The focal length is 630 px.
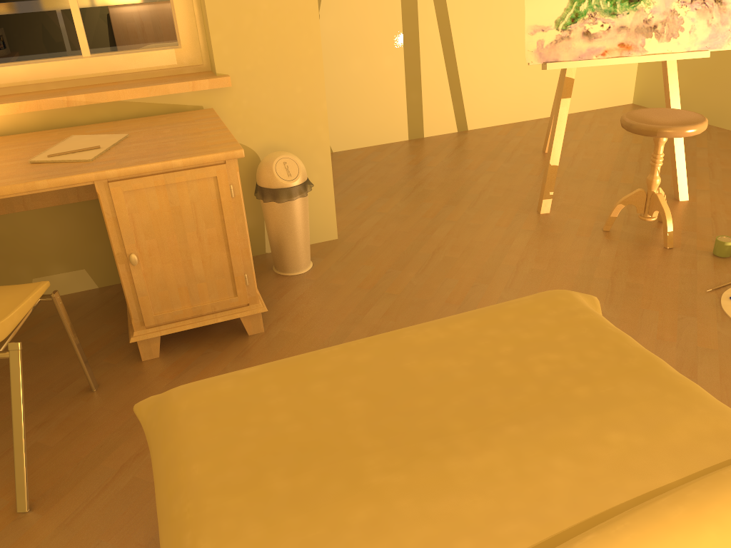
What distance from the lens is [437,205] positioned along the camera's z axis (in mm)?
3446

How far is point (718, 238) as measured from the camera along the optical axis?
9.02 ft

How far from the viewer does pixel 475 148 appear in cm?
434

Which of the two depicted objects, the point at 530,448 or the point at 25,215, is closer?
the point at 530,448

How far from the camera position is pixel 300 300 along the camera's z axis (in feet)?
8.59

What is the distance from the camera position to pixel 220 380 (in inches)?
57.2

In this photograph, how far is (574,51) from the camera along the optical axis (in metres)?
2.99

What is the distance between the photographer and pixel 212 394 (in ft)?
4.63

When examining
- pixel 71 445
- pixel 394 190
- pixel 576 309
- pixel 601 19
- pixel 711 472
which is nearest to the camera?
pixel 711 472

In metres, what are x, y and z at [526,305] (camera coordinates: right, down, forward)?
(0.42, 0.08, 1.67)

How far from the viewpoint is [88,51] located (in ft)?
8.31

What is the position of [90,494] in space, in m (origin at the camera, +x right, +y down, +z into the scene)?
(-0.75, 0.60, 1.74)

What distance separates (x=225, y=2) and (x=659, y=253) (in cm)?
212

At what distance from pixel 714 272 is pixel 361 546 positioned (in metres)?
2.21

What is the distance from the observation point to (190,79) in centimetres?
258

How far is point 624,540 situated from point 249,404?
777mm

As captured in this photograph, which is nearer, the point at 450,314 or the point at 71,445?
the point at 71,445

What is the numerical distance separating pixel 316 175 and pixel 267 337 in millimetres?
916

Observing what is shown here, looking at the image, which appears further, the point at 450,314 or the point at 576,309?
the point at 450,314

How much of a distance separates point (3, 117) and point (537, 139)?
10.8 ft

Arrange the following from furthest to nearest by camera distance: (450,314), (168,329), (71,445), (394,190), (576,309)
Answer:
(394,190) → (450,314) → (168,329) → (71,445) → (576,309)

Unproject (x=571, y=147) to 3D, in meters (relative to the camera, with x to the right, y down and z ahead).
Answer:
(1.38, -0.85, 4.23)

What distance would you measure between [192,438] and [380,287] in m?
1.48
